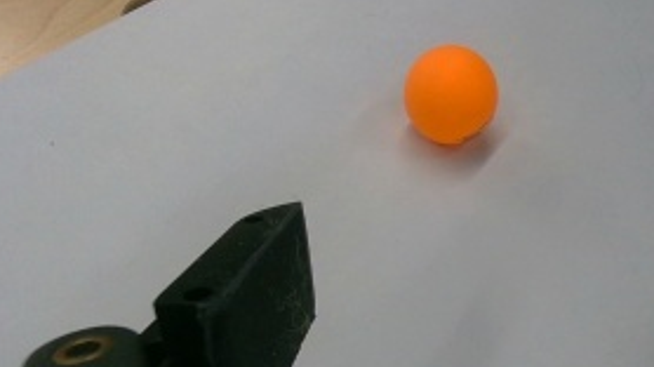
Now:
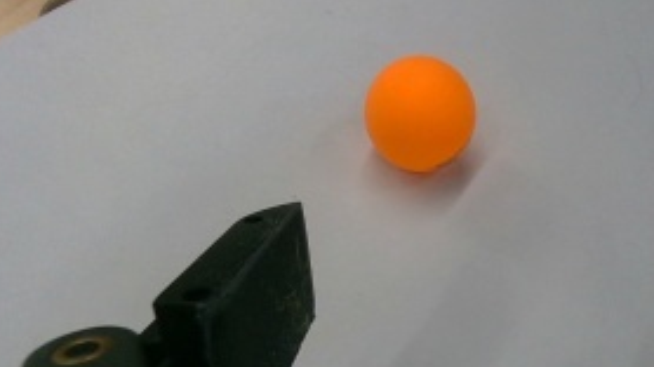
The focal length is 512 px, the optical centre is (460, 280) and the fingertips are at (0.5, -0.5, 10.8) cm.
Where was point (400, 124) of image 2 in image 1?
[433, 103]
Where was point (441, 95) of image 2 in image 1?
[468, 79]
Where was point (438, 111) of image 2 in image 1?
[466, 93]
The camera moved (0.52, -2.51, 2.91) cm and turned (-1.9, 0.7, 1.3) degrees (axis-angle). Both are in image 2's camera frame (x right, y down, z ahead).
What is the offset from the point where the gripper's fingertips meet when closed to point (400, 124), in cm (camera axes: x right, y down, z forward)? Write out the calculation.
Match in image 1: (433, 103)
Lens distortion: small
With the camera's turn undone = (433, 103) rotated by (1.9, -0.7, -1.3) degrees = (422, 84)
Parallax in y = 84 - 124 = -40 px
Pixels from centre = 84 - 280 = -196 px
Depth = (focal length × move down - pixels from centre × move ahead) / parallax = (512 × (-2.51) - (-196) × 2.91) / (-40) = (-1285.12 - (-570.36)) / (-40) = -714.76 / (-40) = 17.9 cm
Right of the camera = (x - centre x) × depth / focal length = (400 - 460) × 17.9 / 512 = -2.1 cm
Down from the camera = (y - centre y) × depth / focal length = (124 - 280) × 17.9 / 512 = -5.5 cm
From the fingertips = (right, down, depth) - fingertips = (-2.1, -5.5, 17.9) - (0.5, -0.5, 10.8) = (-2.6, -5.0, 7.1) cm
If I closed now, would that point be between the fingertips? no
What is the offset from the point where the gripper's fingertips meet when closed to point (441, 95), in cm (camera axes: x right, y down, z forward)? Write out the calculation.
Match in image 1: (468, 79)
Lens distortion: small
With the camera's turn undone = (468, 79) rotated by (1.9, -0.7, -1.3) degrees = (457, 59)
Parallax in y = 59 - 95 = -36 px
Pixels from centre = 59 - 280 = -221 px
Depth = (focal length × move down - pixels from centre × move ahead) / parallax = (512 × (-2.51) - (-221) × 2.91) / (-36) = (-1285.12 - (-643.11)) / (-36) = -642.01 / (-36) = 17.8 cm
Right of the camera = (x - centre x) × depth / focal length = (441 - 460) × 17.8 / 512 = -0.7 cm
Down from the camera = (y - centre y) × depth / focal length = (95 - 280) × 17.8 / 512 = -6.4 cm
From the fingertips = (right, down, depth) - fingertips = (-0.7, -6.4, 17.8) - (0.5, -0.5, 10.8) = (-1.2, -5.9, 7.0) cm
If I closed now, would that point be between the fingertips? no
